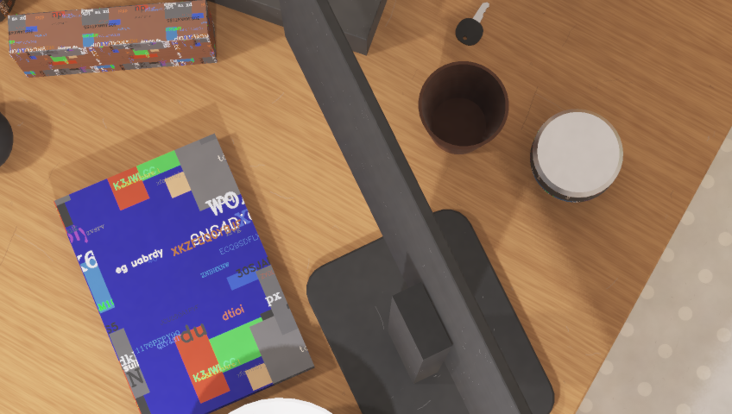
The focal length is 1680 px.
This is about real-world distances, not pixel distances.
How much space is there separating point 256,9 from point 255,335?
0.311 m

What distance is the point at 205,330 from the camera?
1.554 m

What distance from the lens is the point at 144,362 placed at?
154.9 centimetres

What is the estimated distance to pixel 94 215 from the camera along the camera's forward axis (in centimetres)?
157.2

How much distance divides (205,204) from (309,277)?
0.119 meters

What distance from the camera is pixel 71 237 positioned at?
1.569 m

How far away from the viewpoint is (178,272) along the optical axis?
5.128ft

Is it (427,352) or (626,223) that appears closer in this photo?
(427,352)

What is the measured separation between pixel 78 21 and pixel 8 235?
21.8 centimetres

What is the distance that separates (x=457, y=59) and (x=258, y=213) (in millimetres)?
243

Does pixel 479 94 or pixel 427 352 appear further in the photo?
pixel 479 94

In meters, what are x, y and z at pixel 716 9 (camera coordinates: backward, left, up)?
(-1.629, -0.340, 0.193)

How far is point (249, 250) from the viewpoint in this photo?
1.567m

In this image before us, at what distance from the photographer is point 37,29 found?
1.534 meters

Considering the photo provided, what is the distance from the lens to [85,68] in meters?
1.600

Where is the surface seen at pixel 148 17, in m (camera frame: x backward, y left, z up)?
(-1.536, 0.200, 0.174)

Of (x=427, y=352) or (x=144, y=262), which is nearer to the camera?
(x=427, y=352)
